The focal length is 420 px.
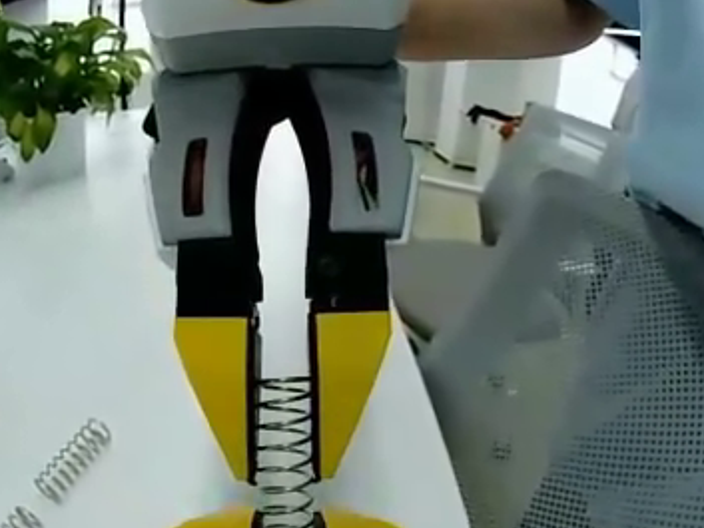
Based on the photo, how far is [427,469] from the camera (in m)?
0.210

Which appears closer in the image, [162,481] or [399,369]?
[162,481]

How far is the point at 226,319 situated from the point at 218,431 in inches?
1.18

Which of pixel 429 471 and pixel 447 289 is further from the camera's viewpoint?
pixel 447 289

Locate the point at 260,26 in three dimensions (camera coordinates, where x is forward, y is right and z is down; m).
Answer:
(0.104, -0.023, -0.068)

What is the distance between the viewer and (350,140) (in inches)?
4.86

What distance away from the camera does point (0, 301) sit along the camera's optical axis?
0.283 m

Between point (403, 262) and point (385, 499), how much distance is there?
0.949m

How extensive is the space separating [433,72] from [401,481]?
5205 millimetres

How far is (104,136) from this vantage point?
1.025m

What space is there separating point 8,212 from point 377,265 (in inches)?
25.09

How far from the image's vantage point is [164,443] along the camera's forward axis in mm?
197

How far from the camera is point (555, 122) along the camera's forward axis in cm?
106.8

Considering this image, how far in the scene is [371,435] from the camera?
0.228 meters

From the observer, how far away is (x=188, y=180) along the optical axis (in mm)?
113

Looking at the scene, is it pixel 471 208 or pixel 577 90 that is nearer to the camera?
pixel 471 208

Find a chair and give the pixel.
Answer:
(665, 481)

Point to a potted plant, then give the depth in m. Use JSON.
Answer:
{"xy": [36, 70], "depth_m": 0.488}

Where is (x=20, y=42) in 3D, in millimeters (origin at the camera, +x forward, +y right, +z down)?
(469, -525, -400)
